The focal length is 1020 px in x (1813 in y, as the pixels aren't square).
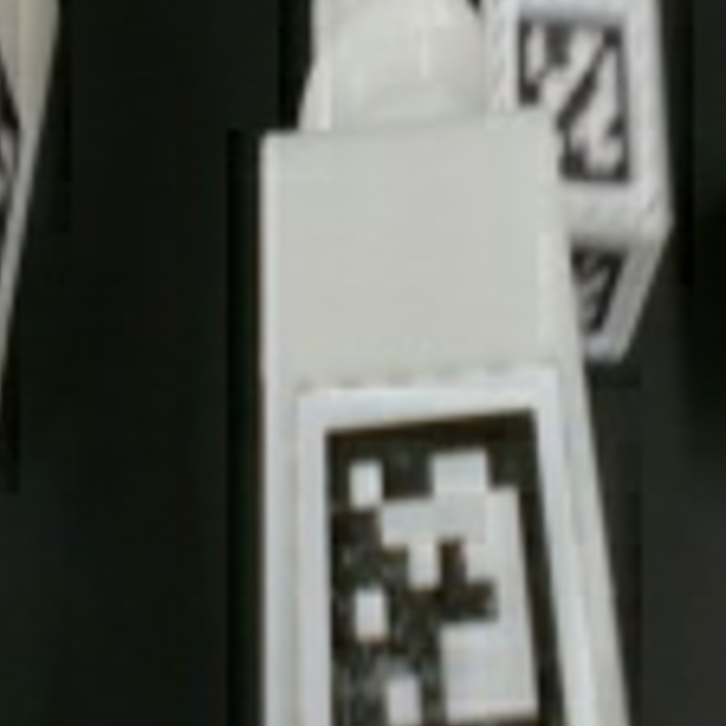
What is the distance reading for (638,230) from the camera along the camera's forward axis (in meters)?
0.180

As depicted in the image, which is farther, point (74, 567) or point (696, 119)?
point (696, 119)

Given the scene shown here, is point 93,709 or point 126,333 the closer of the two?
point 93,709

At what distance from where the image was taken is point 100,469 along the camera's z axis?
0.203 metres

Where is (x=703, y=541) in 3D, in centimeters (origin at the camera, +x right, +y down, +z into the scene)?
(6.8, 2.0, 20.2)

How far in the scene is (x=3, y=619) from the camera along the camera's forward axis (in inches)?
7.62

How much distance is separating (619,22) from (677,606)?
6.4cm

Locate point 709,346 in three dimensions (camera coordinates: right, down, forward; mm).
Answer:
(73, -2, 215)

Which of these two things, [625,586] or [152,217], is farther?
[152,217]

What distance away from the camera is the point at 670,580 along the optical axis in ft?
0.654

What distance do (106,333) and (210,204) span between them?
27 mm

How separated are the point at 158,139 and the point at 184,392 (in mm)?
37

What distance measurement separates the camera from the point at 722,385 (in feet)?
0.696

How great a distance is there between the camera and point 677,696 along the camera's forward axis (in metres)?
0.192

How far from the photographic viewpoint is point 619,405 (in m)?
0.210

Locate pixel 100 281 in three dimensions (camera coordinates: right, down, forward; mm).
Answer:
(-55, -9, 215)

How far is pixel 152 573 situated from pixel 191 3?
0.081 metres

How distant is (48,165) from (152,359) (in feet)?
0.120

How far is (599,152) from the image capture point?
0.602ft

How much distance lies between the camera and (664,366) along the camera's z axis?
0.700 ft
